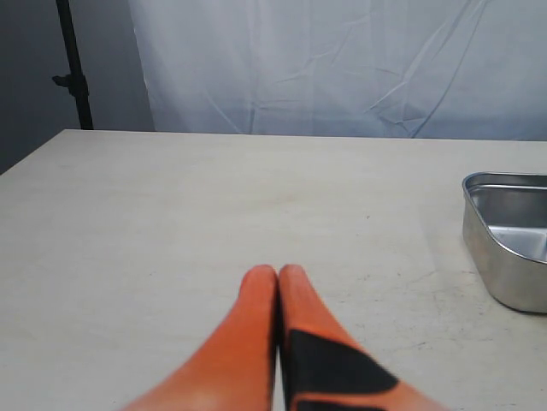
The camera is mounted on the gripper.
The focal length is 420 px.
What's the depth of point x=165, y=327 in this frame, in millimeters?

356 millimeters.

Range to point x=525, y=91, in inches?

27.9 inches.

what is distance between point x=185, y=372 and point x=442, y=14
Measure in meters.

0.720 meters.

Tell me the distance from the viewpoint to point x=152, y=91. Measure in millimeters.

779 millimeters.

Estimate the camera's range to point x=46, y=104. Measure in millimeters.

850 millimeters.

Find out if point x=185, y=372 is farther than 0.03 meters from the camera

Yes.

